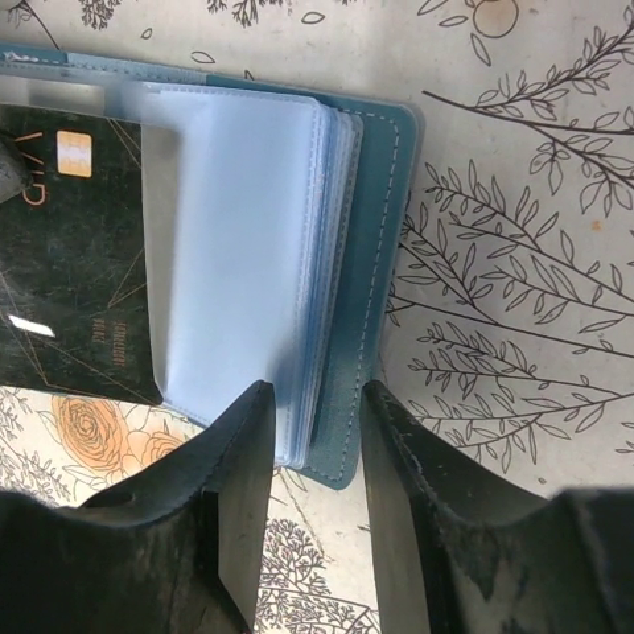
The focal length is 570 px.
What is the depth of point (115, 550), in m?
0.045
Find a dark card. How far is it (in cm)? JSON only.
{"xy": [60, 238], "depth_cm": 15.8}
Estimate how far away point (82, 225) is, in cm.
15.6
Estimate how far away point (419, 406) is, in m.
0.147
